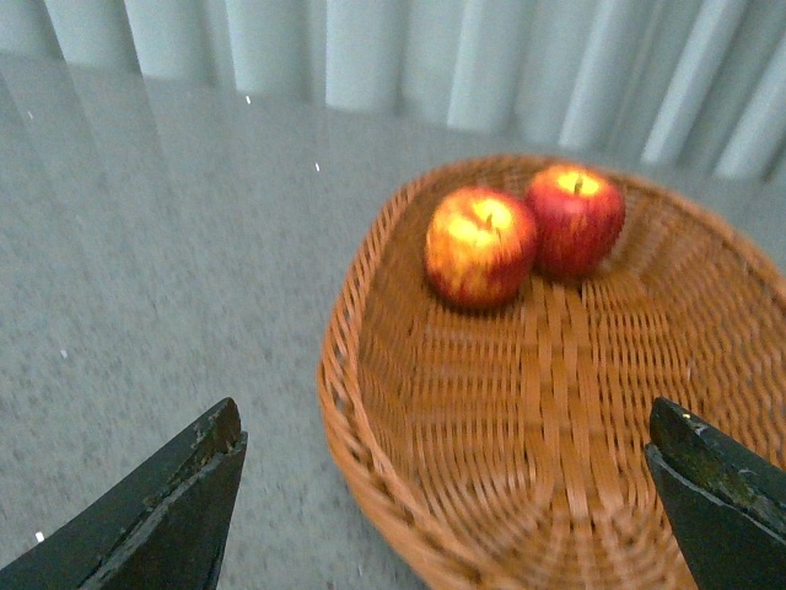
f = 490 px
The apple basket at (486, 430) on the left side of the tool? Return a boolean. False
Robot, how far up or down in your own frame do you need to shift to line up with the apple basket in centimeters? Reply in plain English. That's 11.0 centimetres down, gripper frame.
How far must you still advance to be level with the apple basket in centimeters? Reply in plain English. 10.4 centimetres forward.
